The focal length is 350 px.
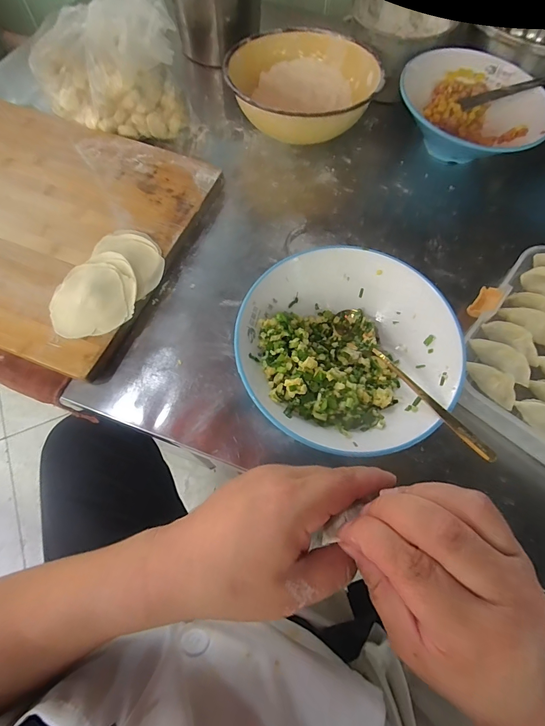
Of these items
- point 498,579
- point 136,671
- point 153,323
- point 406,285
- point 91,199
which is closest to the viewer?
point 498,579

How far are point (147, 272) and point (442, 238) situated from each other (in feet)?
1.201

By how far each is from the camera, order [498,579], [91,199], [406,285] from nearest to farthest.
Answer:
1. [498,579]
2. [406,285]
3. [91,199]

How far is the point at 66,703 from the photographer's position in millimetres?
205

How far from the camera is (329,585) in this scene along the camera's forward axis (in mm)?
200

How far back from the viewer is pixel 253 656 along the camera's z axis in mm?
268

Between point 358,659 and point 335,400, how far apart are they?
268 millimetres

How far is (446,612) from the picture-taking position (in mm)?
159

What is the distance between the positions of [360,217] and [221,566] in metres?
0.427

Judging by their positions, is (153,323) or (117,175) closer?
(153,323)

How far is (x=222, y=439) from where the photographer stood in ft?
1.122

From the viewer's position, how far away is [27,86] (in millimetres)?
539

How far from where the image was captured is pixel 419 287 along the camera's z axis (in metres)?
0.337

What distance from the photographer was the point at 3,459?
114.5 centimetres

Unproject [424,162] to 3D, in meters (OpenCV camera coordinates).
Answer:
(0.220, -0.290, 0.505)

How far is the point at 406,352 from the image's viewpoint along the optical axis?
341mm

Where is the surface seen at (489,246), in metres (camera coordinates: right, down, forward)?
(0.280, -0.150, 0.451)

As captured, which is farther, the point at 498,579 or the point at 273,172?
the point at 273,172

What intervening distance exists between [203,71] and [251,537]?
761mm

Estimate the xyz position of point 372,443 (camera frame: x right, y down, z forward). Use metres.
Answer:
(0.080, 0.064, 0.279)

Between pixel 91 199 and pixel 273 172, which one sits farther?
pixel 273 172

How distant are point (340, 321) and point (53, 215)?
1.195ft

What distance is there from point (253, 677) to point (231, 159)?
581 mm
